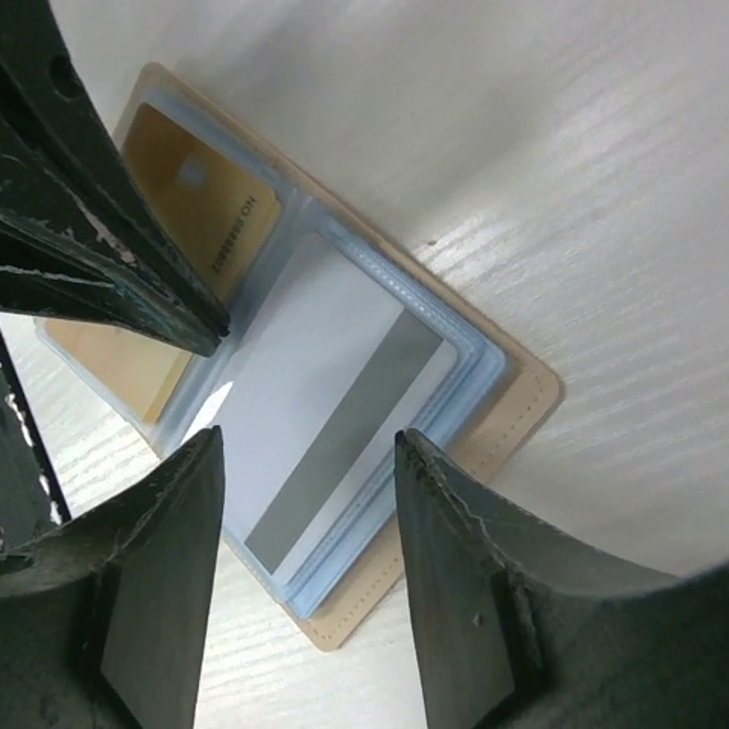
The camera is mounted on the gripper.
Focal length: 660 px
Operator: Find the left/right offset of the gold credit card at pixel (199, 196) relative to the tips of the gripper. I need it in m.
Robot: Left: 0.032 metres
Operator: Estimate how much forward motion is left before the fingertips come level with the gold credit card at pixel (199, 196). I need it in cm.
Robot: 7.7 centimetres
